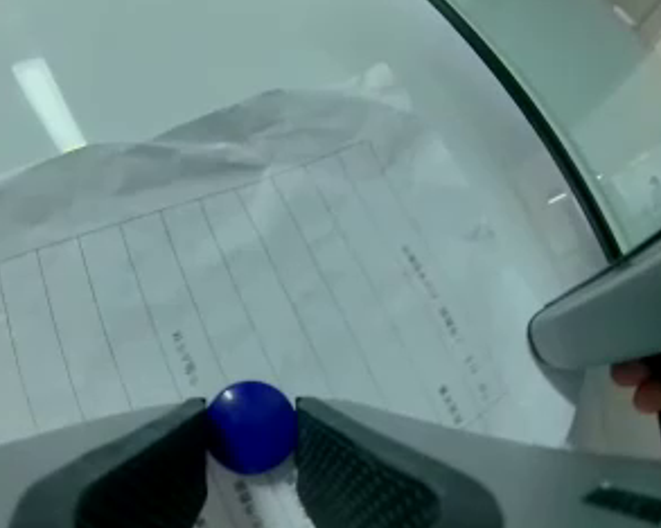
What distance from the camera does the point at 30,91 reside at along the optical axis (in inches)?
4.44

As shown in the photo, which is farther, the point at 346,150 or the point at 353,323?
the point at 346,150

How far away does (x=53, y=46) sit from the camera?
0.12 metres

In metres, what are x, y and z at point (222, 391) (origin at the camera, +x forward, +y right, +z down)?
(0.110, -0.036, 0.045)

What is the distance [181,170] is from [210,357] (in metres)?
0.08

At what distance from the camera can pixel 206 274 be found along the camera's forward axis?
0.12 meters

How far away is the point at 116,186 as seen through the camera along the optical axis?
11.5cm

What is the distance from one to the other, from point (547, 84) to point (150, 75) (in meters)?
0.49

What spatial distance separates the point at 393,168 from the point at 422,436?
0.12 m

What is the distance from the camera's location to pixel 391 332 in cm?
13.5

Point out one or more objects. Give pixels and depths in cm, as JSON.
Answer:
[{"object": "blue magnet", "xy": [253, 425], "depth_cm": 11.0}, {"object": "sheet", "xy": [199, 262], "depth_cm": 11.7}]

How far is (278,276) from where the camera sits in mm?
126

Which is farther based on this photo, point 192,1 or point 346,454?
point 192,1

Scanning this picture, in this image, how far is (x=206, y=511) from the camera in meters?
0.09

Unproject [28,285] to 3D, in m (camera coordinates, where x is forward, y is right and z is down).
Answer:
(0.092, -0.107, 0.010)

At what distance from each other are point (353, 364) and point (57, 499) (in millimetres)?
100

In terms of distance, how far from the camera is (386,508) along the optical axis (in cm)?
6.7
